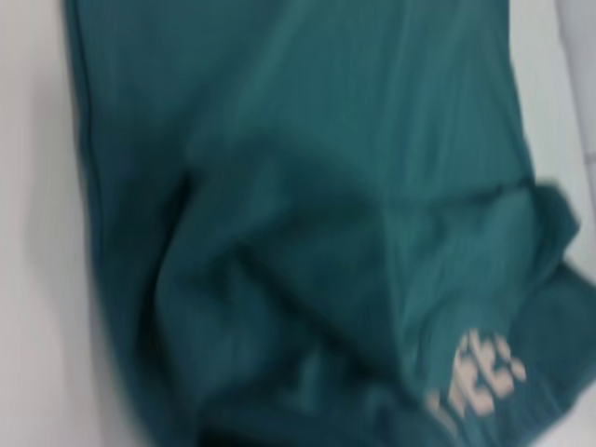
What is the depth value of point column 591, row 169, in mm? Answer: Point column 591, row 169 sits 833 mm from the camera.
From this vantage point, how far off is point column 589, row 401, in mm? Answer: The camera is separated from point column 589, row 401 by 629 mm.
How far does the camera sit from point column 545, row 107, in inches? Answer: Point column 545, row 107 sits 27.5 in from the camera.
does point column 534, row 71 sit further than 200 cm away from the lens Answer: No.
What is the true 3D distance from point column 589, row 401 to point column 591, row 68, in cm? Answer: Point column 591, row 68 lies at a distance from point column 589, row 401 of about 48.5 cm.
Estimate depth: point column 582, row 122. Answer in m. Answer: The distance between the lens and point column 582, row 122 is 0.839 m.
